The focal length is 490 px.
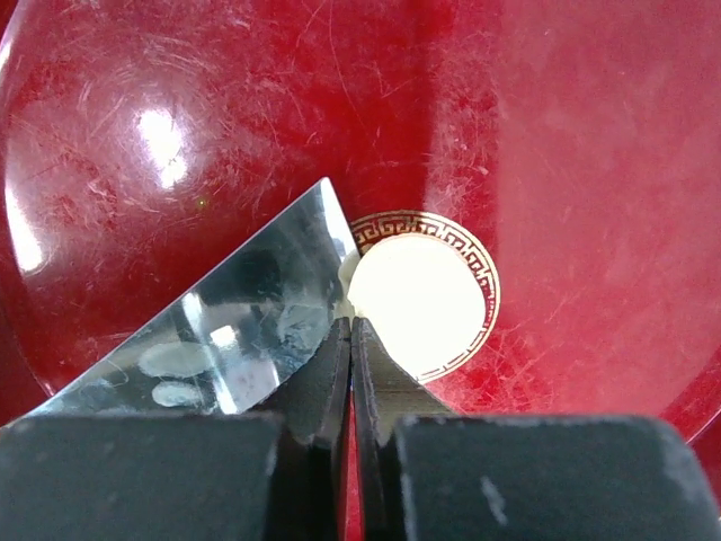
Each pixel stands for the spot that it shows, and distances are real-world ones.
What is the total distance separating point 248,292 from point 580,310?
4.55 inches

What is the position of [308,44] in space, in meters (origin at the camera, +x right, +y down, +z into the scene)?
(-0.014, -0.062, 0.133)

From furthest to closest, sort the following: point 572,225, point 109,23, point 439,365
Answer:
point 439,365 > point 572,225 > point 109,23

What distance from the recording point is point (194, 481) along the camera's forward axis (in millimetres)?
31

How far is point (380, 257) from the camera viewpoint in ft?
0.516

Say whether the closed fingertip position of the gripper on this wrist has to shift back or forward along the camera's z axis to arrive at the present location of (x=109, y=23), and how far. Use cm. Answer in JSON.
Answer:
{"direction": "back", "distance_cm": 1.9}

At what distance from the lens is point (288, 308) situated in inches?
6.29

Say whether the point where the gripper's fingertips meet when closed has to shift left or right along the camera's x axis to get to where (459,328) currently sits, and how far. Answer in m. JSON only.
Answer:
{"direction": "right", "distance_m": 0.036}

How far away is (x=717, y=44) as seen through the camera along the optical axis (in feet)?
0.440

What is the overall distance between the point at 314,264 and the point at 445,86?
0.066 m

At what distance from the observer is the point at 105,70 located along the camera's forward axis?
5.32 inches

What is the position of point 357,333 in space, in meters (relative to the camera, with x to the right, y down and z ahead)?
(-0.001, 0.016, 0.128)

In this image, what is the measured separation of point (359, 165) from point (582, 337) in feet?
0.340

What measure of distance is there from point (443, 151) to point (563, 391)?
10.8 centimetres

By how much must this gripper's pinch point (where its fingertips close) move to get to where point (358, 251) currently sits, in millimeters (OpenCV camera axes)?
(2, -24, 10)

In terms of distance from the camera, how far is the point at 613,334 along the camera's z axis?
177mm

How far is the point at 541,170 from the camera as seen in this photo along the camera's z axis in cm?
15.0

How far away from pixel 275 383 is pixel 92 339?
0.070m

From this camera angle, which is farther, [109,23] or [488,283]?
[488,283]

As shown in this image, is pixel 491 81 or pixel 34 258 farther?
pixel 34 258

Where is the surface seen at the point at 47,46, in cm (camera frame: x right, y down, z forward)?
(-8.6, -6.1, 13.2)

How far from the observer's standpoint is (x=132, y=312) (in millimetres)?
171

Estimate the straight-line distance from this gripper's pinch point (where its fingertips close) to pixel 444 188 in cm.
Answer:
5.2

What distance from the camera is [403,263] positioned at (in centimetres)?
15.8

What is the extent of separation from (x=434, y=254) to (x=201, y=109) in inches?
3.27

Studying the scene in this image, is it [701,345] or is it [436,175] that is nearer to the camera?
[436,175]

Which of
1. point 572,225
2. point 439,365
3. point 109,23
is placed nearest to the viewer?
point 109,23
